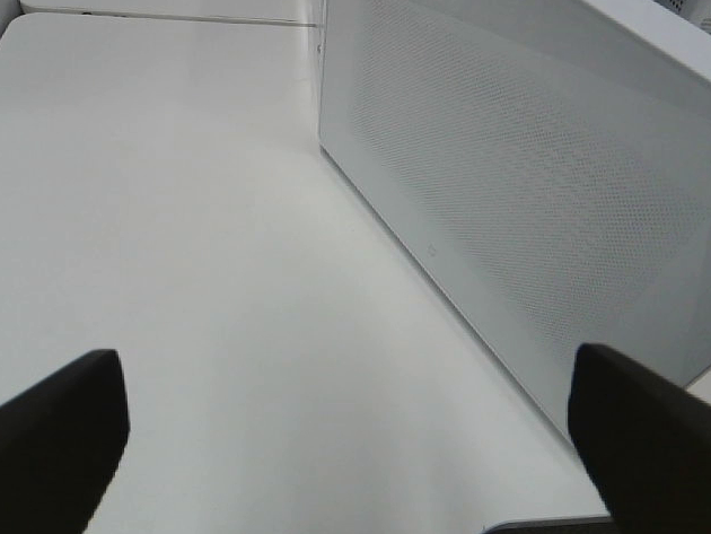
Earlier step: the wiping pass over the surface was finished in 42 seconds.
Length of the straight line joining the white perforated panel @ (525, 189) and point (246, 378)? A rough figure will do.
9 inches

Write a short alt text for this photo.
A gripper's two dark fingers reach in over a bare white surface beside a pale upright panel.

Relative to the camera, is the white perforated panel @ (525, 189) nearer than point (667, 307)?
no

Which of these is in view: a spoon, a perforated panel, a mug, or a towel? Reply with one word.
Panel

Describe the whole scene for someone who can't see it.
The view looks down on a smooth, empty white surface. A light grey panel covered in tiny holes stands along the right side. Two dark gripper fingers come in from the lower left and lower right.

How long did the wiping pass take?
42 seconds

